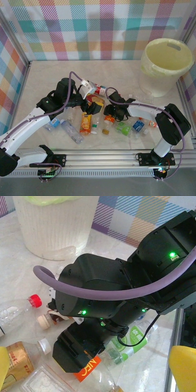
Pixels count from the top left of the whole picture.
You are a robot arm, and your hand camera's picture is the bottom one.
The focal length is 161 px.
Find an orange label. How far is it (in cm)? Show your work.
Position in the image: (90, 369)
Edge pixels: (76, 378), (101, 359)
Size in the image = sqrt((101 - 76)^2 + (378 - 359)^2) = 31 px
Physical size ≈ 5.6 cm
Distance = focal length * physical size / size in the image = 161 * 5.6 / 31 = 29.1 cm
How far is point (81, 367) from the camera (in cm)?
24.7
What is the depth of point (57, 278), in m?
0.428
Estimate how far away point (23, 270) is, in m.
0.474
